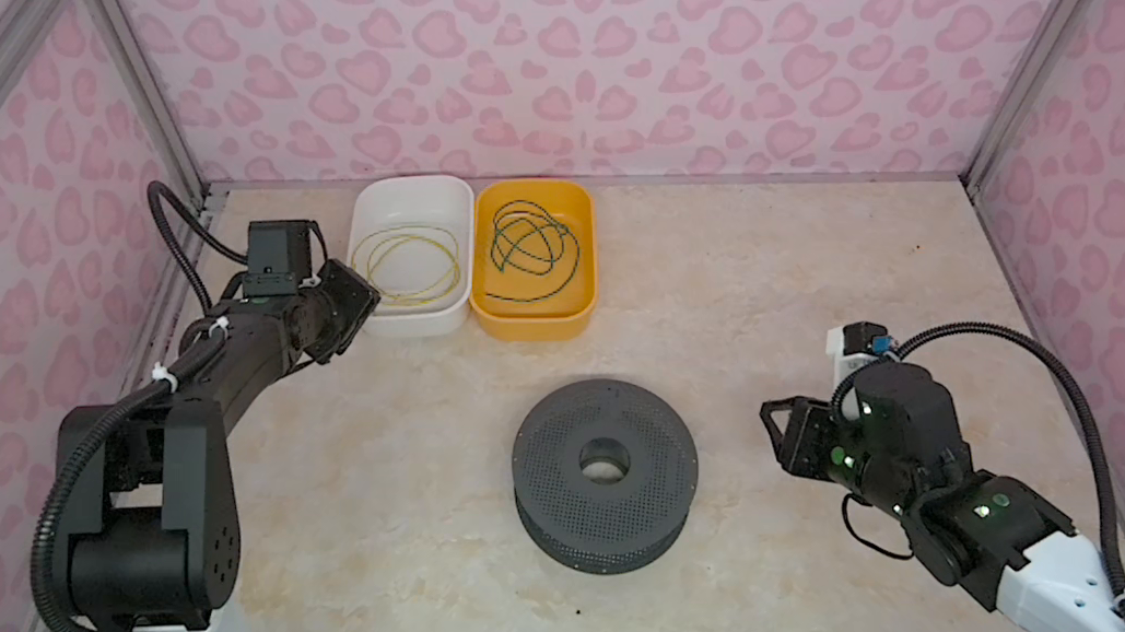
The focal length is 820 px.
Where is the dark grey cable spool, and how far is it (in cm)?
(579, 524), 83.1 cm
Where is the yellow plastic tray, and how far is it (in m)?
(536, 243), 1.152 m
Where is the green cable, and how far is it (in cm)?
(535, 256), 109.0 cm
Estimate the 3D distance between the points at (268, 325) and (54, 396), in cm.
44.7
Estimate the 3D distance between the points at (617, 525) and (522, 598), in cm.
13.0
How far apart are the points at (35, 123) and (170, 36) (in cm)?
22.4
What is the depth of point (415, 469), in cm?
94.5
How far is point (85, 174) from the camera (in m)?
1.009
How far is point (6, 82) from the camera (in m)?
0.803
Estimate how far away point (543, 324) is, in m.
1.061
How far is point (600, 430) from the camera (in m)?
0.902
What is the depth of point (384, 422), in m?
0.983
